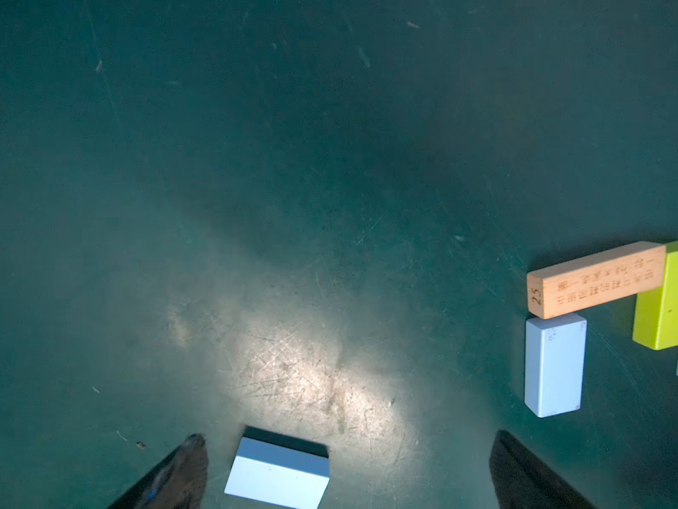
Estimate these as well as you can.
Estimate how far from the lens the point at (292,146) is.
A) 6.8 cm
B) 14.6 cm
B

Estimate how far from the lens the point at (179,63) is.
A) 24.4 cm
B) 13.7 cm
B

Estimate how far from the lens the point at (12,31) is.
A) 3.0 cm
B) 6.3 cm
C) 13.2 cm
C

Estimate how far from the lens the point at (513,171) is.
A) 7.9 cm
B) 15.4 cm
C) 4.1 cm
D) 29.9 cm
B

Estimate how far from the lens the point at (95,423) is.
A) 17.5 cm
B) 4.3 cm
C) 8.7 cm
A

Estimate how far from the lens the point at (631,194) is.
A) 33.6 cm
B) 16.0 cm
B

